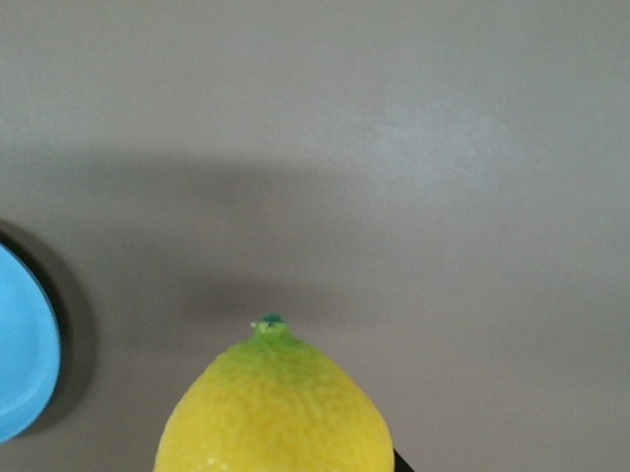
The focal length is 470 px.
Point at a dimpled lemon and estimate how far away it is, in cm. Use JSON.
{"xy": [274, 468], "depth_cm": 9.0}
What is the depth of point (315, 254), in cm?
36.3
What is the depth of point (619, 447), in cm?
39.9
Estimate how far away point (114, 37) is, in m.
0.33
